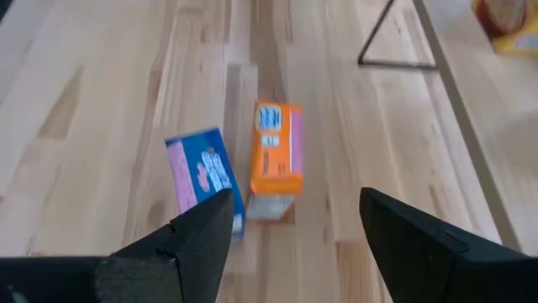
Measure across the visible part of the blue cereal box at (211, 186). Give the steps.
Real size ≈ 4.1 cm
Opposite edges: (177, 194), (236, 181)
Apparent size = √((236 − 177)² + (194 − 181)²) = 60 px
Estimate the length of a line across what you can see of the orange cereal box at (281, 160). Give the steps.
Real size ≈ 3.7 cm
Opposite edges: (252, 159), (302, 162)
Apparent size = √((302 − 252)² + (162 − 159)²) = 50 px
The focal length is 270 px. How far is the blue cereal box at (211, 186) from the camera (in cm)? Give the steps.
Depth = focal length × real size / apparent size = 270 × 4.1 / 60 = 18.4 cm
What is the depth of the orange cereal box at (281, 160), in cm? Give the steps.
Depth = focal length × real size / apparent size = 270 × 3.7 / 50 = 20.0 cm
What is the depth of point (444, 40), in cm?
25.4
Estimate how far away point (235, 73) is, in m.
0.393
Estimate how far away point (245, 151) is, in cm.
34.0
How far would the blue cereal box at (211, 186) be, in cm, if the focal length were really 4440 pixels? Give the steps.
Depth = focal length × real size / apparent size = 4440 × 4.1 / 60 = 303.4 cm
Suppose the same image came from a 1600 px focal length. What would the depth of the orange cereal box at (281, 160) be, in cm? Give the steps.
Depth = focal length × real size / apparent size = 1600 × 3.7 / 50 = 118.4 cm
